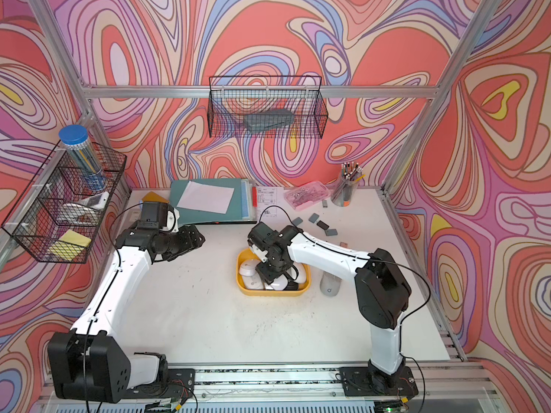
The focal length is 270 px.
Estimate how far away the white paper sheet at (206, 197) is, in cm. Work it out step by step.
Edge pixels: (182, 193), (231, 201)
True size ≈ 21.5 cm
Size in the image = √((231 − 182)² + (201 − 193)²) = 50 px
Depth = focal length × true size / size in the image = 270 × 21.5 / 50 = 116.1 cm
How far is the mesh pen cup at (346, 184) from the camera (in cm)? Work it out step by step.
Edge pixels: (339, 206), (353, 161)
True size ≈ 19.4 cm
Size in the image = √((353 − 339)² + (206 − 161)²) = 47 px
Depth = focal length × true size / size in the image = 270 × 19.4 / 47 = 111.4 cm
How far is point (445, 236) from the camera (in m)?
0.910
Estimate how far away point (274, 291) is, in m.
0.889
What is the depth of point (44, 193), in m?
0.708
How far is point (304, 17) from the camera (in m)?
0.783
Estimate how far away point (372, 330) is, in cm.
58.5
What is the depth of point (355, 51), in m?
0.844
